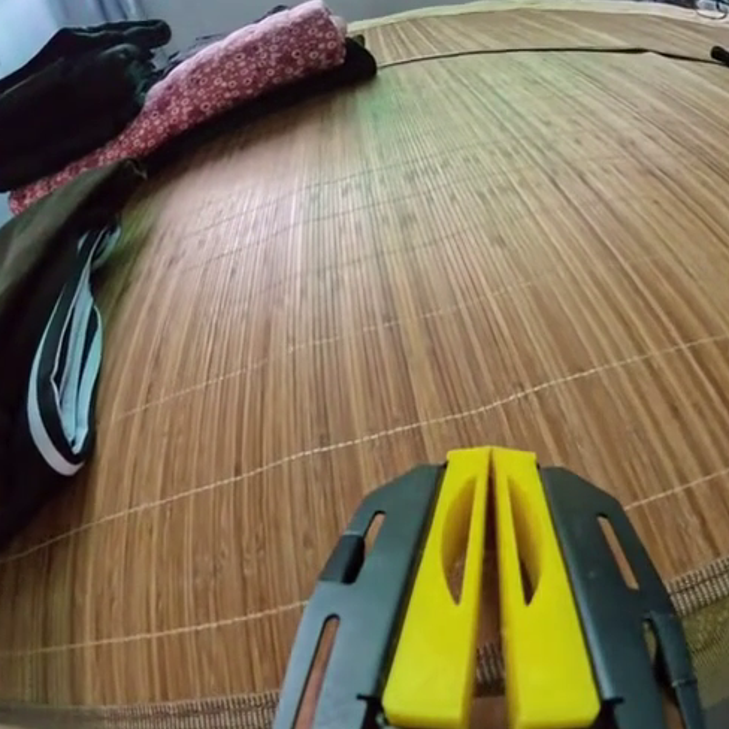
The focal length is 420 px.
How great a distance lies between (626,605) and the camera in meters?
0.059

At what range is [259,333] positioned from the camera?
0.883ft

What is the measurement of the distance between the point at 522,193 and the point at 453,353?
16.0 centimetres

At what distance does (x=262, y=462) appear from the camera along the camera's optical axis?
20.7 centimetres

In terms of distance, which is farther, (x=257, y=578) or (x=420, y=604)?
(x=257, y=578)

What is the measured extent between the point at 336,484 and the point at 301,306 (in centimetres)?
12.6

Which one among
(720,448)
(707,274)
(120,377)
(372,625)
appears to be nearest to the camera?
(372,625)

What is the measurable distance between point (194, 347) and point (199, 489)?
10.9cm

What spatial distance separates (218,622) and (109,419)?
0.174 metres

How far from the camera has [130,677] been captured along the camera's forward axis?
156 millimetres

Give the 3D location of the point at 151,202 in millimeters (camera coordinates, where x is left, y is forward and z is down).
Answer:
(287, 528, -220)

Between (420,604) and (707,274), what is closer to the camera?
(420,604)

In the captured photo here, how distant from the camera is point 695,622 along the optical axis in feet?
0.329

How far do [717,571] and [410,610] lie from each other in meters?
0.132

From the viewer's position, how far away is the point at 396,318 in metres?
0.239

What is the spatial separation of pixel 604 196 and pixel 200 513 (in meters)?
0.325

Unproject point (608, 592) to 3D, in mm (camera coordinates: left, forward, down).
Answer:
(-46, 63, 43)

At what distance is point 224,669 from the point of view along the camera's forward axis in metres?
0.147

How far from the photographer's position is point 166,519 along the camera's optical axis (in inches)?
8.07

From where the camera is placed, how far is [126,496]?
22.5 cm

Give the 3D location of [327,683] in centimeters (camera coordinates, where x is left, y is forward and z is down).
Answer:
(0.9, 5.8, 5.2)

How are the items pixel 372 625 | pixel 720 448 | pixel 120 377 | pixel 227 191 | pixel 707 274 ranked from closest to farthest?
pixel 372 625 → pixel 720 448 → pixel 707 274 → pixel 120 377 → pixel 227 191

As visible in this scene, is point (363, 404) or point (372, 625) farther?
point (363, 404)
